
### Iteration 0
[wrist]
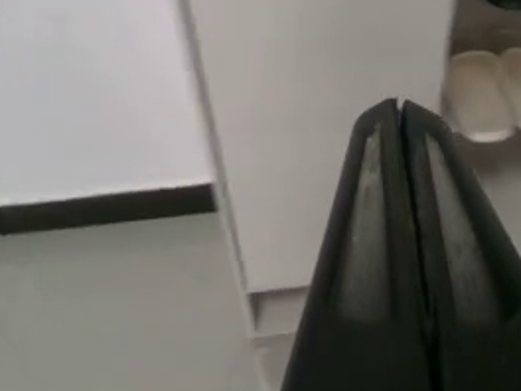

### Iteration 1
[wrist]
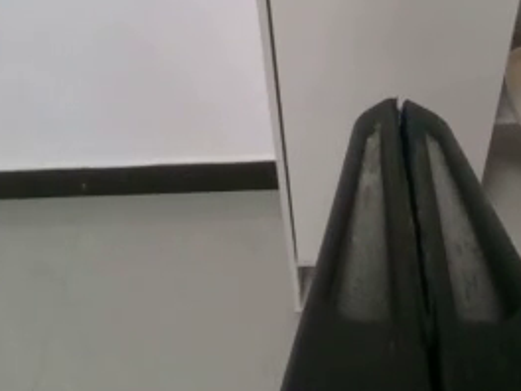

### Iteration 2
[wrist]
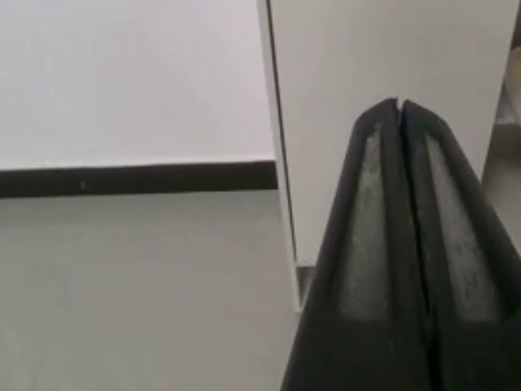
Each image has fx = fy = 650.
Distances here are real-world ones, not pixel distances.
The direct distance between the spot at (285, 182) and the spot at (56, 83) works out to 52 cm.
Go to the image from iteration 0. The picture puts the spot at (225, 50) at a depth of 68 cm.
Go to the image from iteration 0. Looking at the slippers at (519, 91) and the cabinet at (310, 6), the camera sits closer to the cabinet.
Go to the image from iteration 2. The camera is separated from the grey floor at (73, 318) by 123 cm.
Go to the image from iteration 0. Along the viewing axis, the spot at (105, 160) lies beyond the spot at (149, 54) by 17 cm.
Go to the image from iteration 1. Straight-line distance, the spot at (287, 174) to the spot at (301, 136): 7 cm.
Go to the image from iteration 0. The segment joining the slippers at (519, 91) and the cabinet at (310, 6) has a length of 43 cm.
